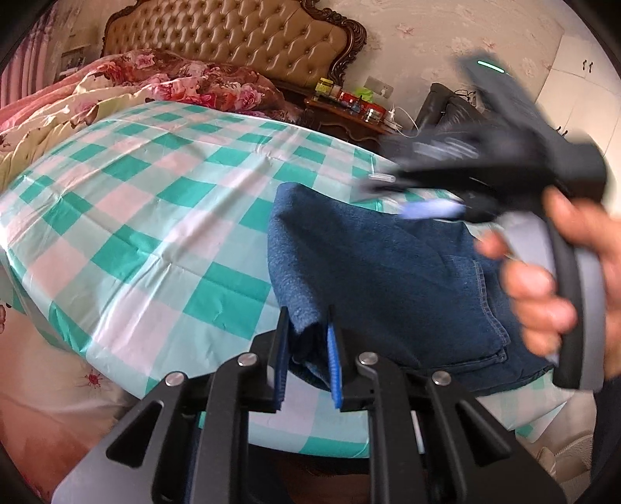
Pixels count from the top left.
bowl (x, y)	Bowl not found
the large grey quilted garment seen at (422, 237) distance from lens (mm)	No large grey quilted garment visible
the spot at pixel (506, 226)/the spot at pixel (356, 430) farther from lens	spot at pixel (356, 430)
camera range to the spot at pixel (184, 214) (mm)	231
table (x, y)	(155, 217)
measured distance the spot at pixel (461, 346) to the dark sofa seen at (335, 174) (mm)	Not visible
